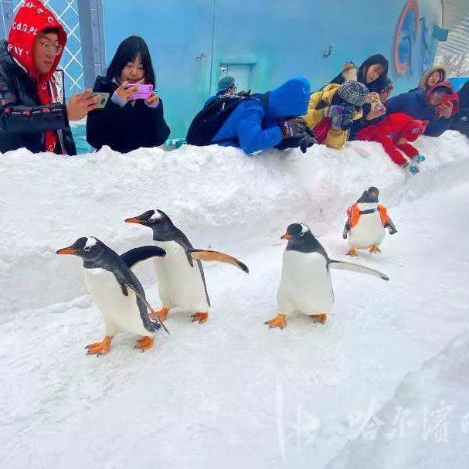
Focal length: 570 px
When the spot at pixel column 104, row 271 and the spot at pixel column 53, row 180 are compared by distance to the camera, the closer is the spot at pixel column 104, row 271.
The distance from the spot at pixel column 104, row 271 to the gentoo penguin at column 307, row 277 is 1.01 m.
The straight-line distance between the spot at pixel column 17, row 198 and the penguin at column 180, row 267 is 0.93 m.
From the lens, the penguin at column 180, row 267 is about 2.86 m away.
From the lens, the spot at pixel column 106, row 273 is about 2.58 m away.
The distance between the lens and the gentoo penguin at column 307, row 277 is 2.88 m.
